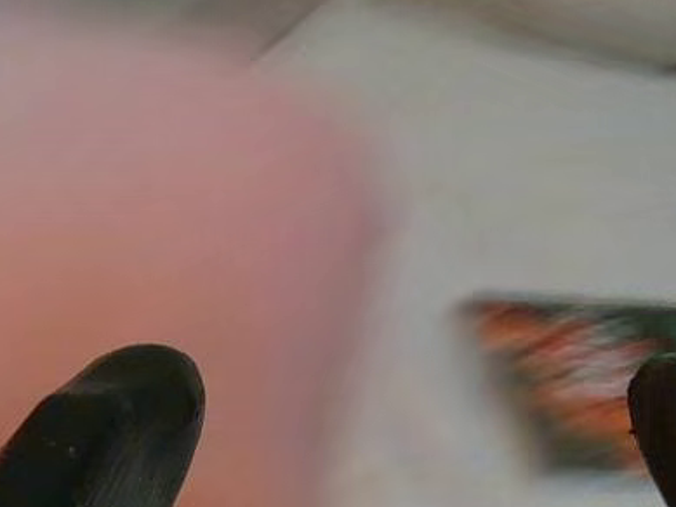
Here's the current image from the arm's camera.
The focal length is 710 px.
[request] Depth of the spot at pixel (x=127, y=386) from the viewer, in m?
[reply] 0.084 m.
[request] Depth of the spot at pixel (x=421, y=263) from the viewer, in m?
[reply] 0.480 m.
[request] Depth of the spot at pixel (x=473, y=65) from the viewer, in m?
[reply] 0.903 m.
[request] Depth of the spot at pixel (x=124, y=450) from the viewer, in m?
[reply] 0.075 m.
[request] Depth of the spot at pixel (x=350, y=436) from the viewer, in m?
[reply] 0.334 m.
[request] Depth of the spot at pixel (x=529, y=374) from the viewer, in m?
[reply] 0.389 m.
